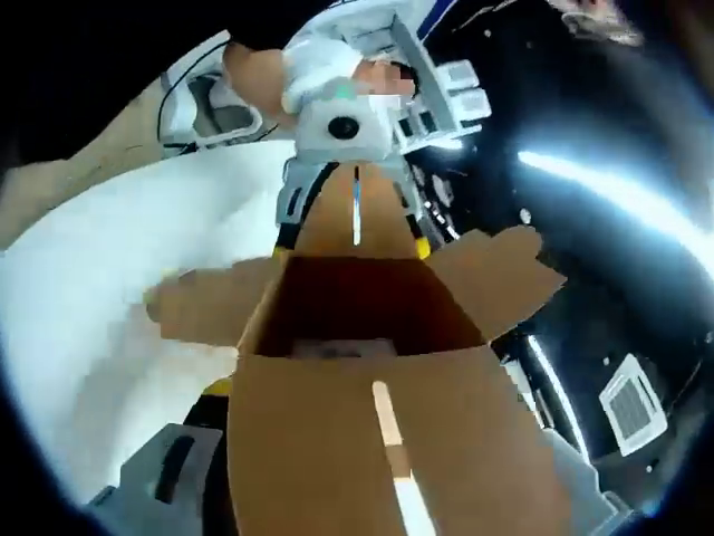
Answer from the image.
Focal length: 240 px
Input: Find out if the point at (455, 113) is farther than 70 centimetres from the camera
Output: yes
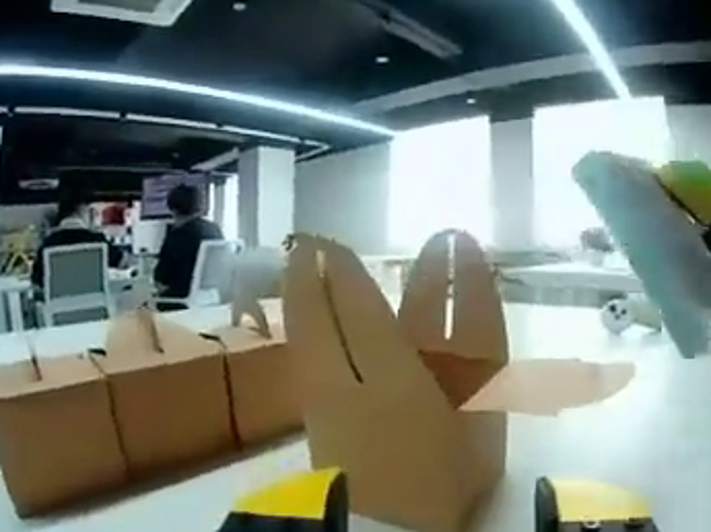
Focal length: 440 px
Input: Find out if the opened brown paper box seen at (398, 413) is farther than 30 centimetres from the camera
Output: no
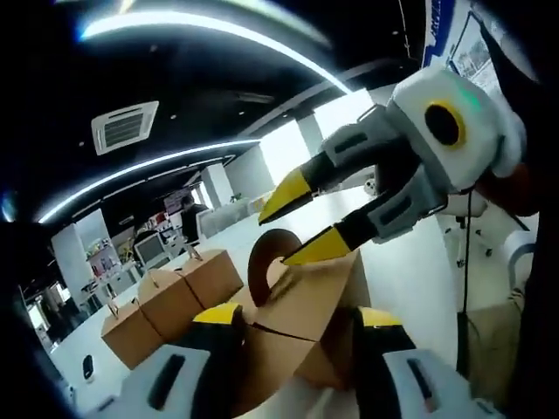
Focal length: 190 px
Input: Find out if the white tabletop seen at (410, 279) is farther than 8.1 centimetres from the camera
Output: yes
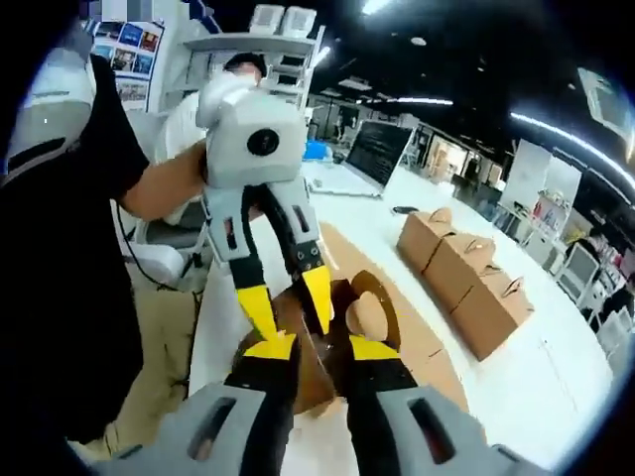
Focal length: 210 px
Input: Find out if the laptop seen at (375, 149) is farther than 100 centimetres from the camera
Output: no
